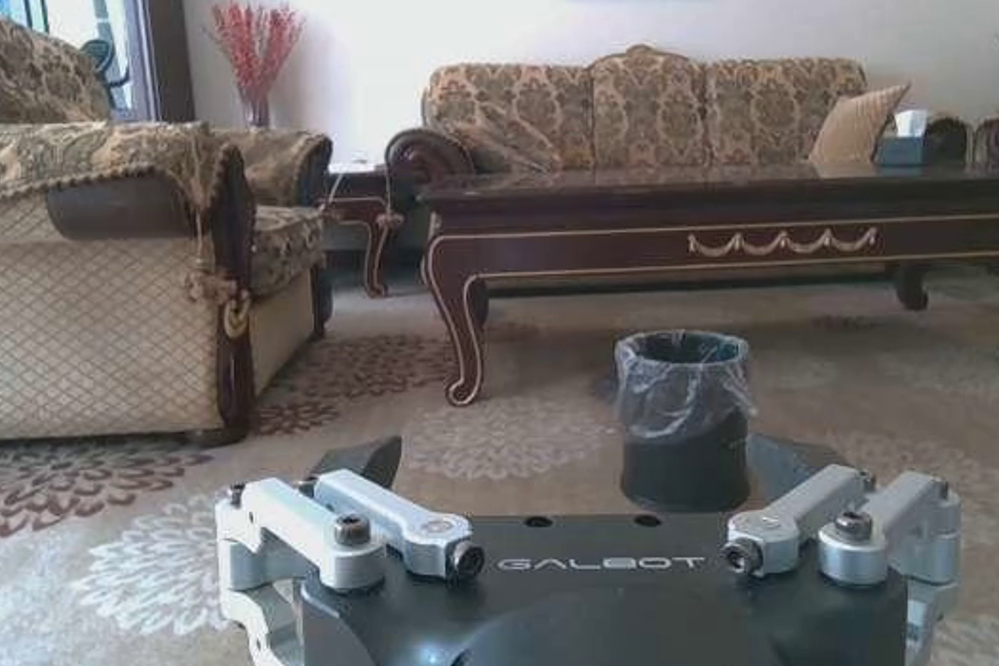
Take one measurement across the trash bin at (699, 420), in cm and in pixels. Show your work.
Real size ≈ 21.3 cm
Edge pixels: (622, 424), (751, 418)
Size in pixels = sqrt((751 - 622)^2 + (424 - 418)^2) = 129 px
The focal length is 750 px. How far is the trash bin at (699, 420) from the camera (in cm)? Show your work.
Distance = focal length * real size / size in pixels = 750 * 21.3 / 129 = 123.8 cm
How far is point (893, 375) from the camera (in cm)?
188.8
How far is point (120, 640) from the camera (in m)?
0.96
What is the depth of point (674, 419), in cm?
122.0
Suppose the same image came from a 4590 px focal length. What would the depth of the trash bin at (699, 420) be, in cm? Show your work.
Distance = focal length * real size / size in pixels = 4590 * 21.3 / 129 = 757.9 cm
